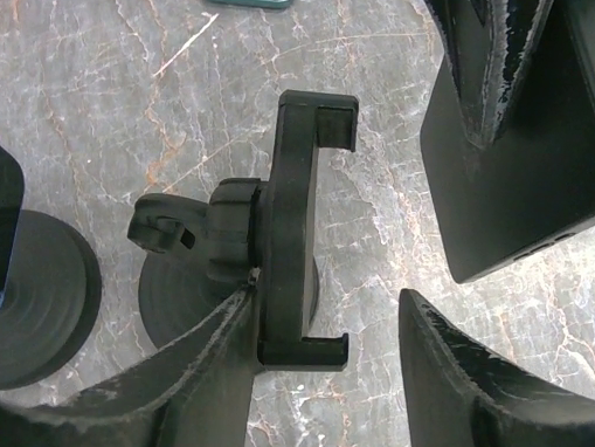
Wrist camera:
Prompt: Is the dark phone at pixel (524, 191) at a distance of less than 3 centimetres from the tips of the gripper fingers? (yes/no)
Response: No.

